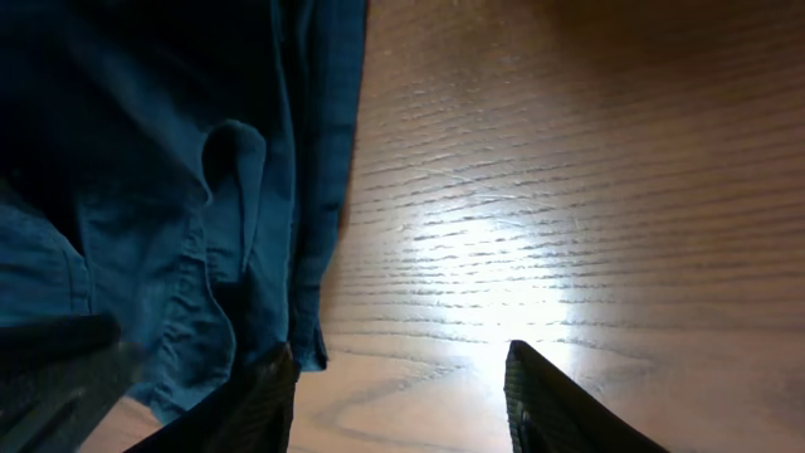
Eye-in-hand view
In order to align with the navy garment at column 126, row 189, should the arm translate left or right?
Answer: Left!
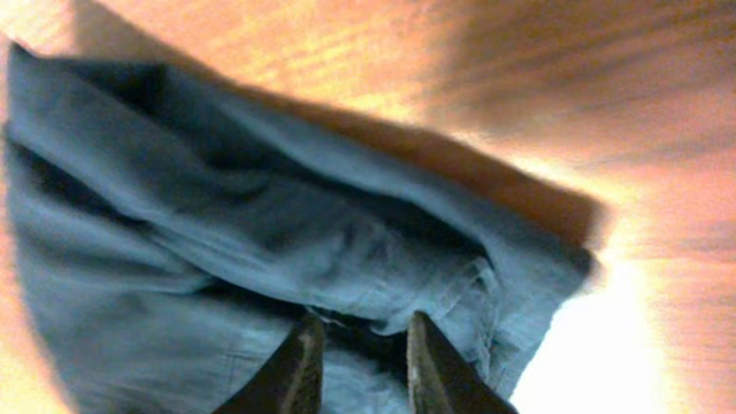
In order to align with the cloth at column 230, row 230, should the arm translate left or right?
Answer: Left!
